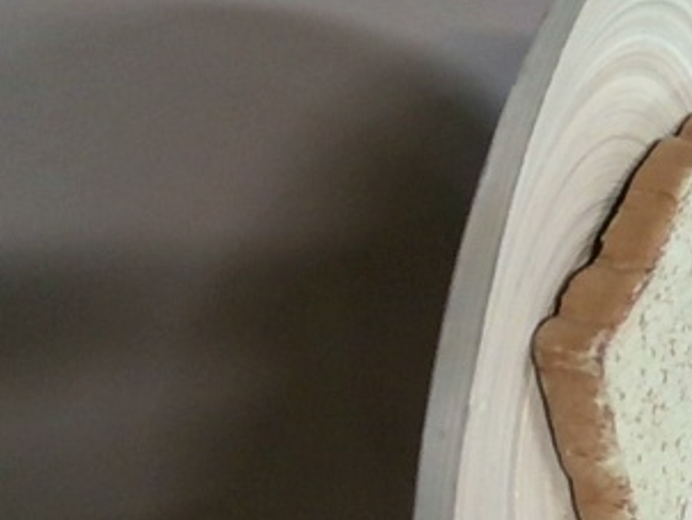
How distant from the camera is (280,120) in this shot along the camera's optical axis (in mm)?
289

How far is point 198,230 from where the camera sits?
272 mm

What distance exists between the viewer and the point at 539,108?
0.552ft

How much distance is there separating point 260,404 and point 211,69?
0.331 ft

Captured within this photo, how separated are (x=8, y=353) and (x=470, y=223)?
139mm

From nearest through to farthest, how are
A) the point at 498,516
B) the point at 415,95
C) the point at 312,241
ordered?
the point at 498,516 < the point at 312,241 < the point at 415,95

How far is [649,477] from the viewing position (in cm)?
24.3

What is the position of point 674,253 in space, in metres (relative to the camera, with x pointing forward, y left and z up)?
(0.237, -0.091, 0.002)

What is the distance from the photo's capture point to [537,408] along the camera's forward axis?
22.2cm

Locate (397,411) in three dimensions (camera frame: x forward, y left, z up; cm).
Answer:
(30.9, -1.8, -5.3)

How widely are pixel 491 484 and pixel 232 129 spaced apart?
5.41 inches

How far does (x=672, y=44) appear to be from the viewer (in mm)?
252

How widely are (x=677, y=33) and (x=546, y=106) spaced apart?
10.3 cm

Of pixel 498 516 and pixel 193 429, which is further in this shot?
pixel 193 429

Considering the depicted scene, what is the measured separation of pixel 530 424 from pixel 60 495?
0.415ft

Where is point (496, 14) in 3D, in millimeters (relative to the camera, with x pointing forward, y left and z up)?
(344, -58, 93)

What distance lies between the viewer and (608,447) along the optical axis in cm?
22.3

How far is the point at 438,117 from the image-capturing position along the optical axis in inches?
12.84

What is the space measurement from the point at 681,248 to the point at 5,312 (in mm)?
181

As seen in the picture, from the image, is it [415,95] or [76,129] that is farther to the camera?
[415,95]

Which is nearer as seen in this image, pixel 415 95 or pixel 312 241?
pixel 312 241

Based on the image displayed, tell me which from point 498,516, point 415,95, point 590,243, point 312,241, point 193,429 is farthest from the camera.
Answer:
point 415,95

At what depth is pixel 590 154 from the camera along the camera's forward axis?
226 millimetres
